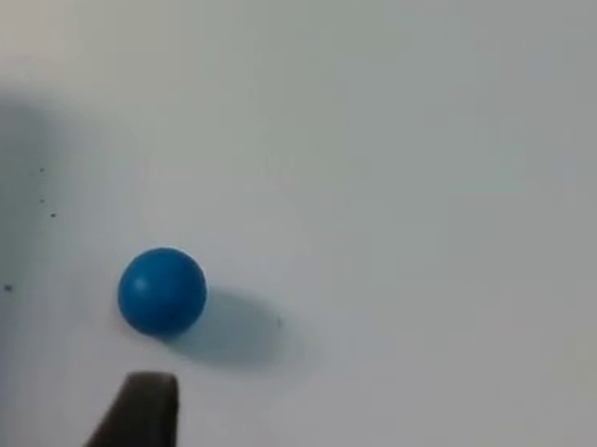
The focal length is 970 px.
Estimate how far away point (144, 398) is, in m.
0.11
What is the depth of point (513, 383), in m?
0.49
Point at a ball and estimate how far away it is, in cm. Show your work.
Position in the image: (163, 294)
Edge pixels: (142, 332), (182, 252)
Apparent size = √((182 − 142)² + (332 − 252)²) = 89 px
Actual size ≈ 4.4 cm
Depth = focal length × actual size / apparent size = 970 × 4.4 / 89 = 48.0 cm
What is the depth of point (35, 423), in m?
0.45
